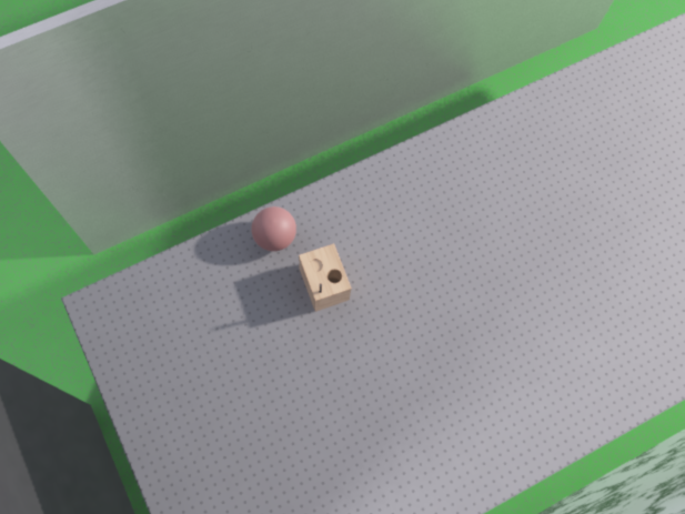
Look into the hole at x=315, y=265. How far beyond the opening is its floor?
0.3 cm.
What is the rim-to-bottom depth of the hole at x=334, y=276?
4.3 cm.
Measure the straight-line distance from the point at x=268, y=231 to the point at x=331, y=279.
11.8 cm.
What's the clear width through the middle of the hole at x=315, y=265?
2.0 cm.
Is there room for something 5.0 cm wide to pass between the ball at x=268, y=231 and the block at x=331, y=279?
No.
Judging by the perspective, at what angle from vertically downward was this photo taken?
20 degrees.
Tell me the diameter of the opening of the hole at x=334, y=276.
2.2 cm.
